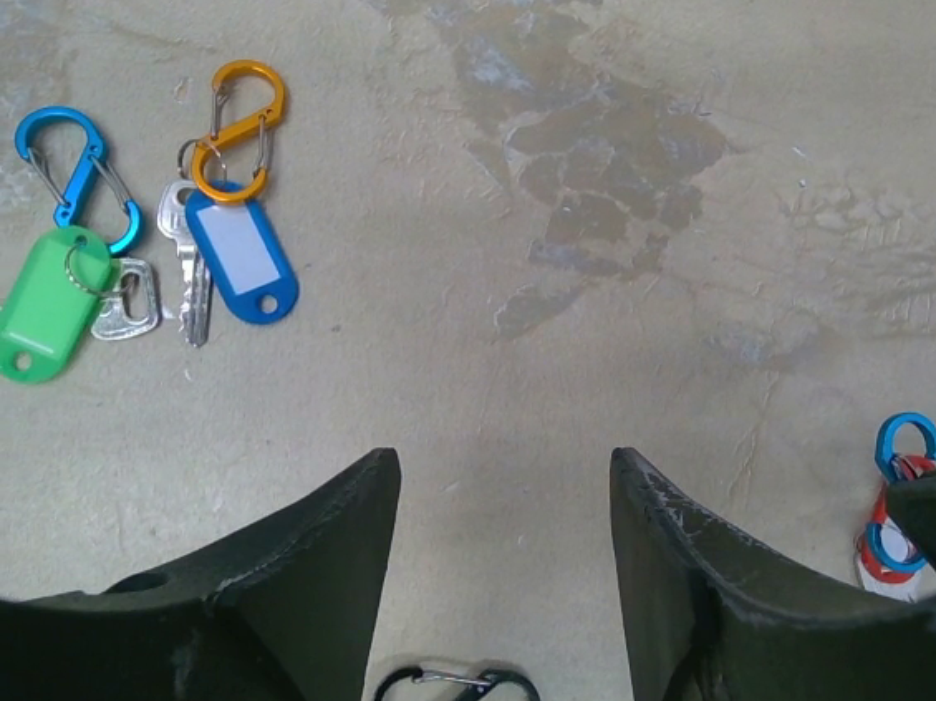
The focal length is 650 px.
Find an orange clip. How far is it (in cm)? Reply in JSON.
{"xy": [267, 118], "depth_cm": 20.9}
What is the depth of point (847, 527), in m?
0.23
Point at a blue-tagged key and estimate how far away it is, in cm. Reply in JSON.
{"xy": [237, 242], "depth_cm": 20.2}
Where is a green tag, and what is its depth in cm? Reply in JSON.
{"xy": [45, 317], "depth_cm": 18.7}
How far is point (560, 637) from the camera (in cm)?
20.6
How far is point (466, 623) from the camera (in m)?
0.20
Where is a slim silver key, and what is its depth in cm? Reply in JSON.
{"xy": [171, 206], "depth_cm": 20.2}
